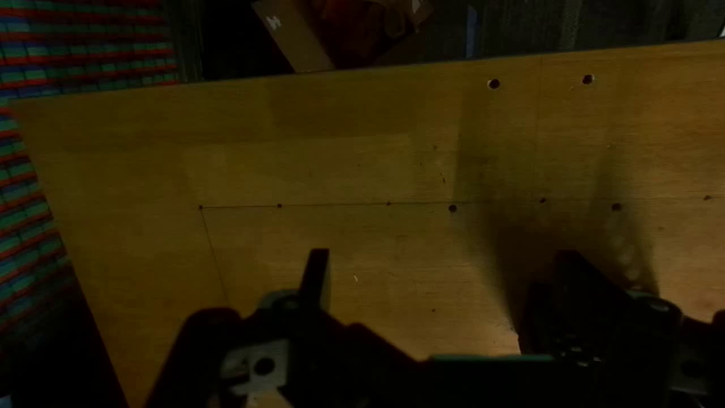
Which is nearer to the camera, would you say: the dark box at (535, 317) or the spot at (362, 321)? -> The nearer one is the dark box at (535, 317).
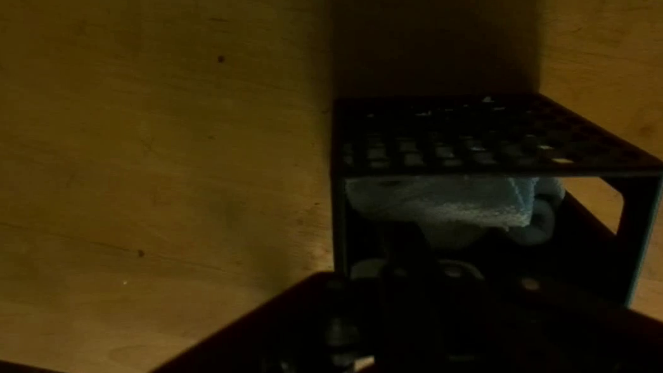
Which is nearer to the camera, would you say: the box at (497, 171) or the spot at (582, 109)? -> The nearer one is the box at (497, 171).
